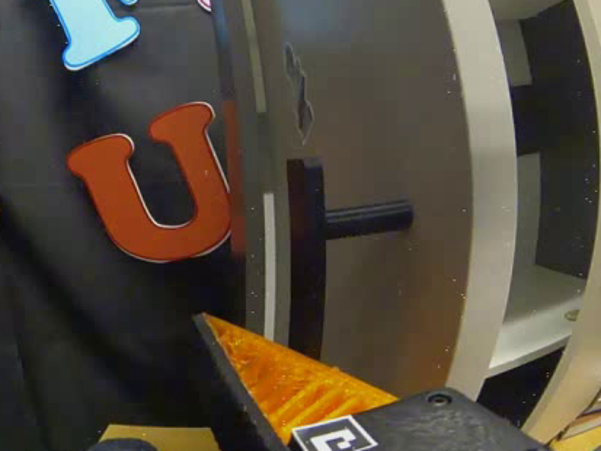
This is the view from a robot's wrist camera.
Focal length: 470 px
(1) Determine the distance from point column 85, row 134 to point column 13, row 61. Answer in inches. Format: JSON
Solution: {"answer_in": 9.2}
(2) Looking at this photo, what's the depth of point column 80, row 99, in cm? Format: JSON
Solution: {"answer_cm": 83.3}
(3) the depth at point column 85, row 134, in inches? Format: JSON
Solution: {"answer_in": 33.7}
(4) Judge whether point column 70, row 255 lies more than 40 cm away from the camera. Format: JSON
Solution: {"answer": true}
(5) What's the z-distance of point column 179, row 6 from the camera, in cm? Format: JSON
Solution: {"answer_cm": 84.7}
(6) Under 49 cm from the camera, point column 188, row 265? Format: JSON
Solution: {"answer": false}
